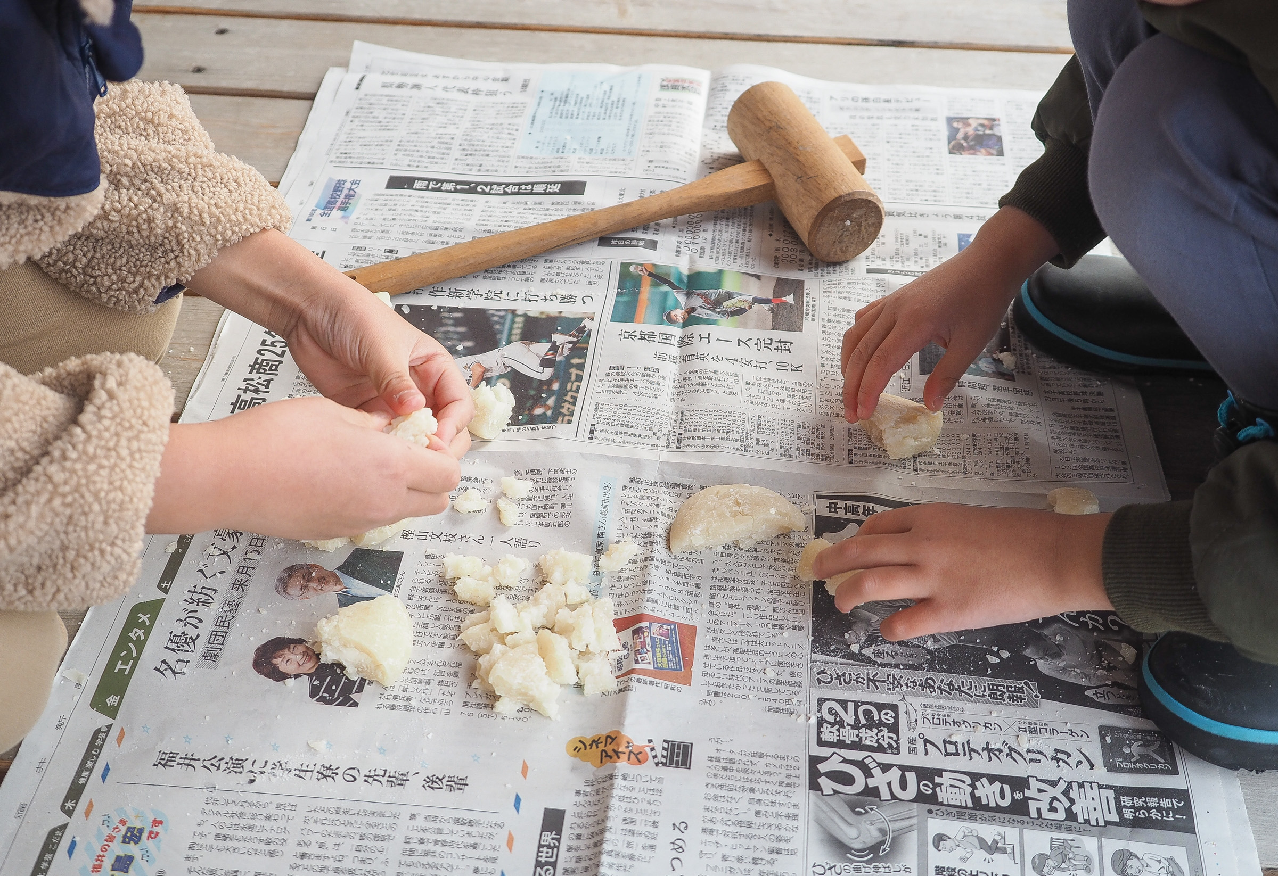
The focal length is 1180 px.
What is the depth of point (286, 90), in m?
0.74
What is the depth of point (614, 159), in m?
0.69
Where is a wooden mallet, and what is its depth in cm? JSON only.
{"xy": [761, 178], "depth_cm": 64.5}
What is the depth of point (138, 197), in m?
0.48
